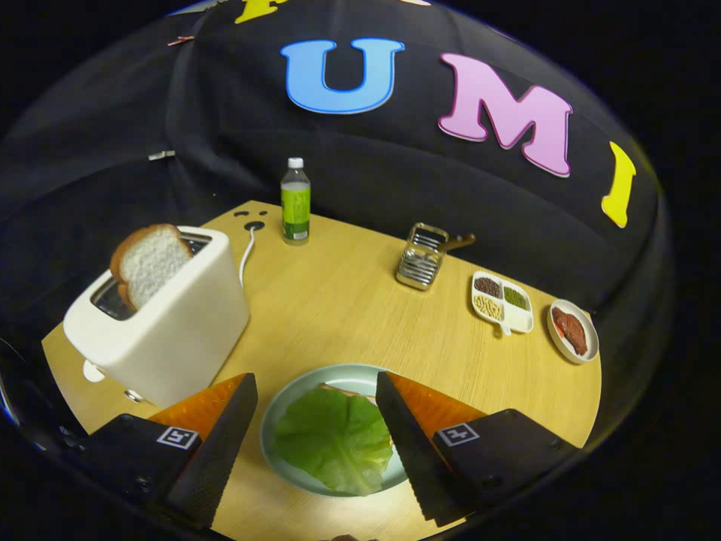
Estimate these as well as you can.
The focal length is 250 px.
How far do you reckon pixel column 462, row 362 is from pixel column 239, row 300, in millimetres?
346
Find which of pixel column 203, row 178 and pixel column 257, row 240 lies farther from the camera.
pixel column 203, row 178
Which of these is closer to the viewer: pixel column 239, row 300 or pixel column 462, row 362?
pixel column 239, row 300
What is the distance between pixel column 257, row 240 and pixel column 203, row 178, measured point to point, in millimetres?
518
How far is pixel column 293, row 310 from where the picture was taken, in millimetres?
380
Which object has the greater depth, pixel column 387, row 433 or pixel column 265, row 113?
pixel column 265, row 113
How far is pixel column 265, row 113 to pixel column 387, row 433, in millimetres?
870
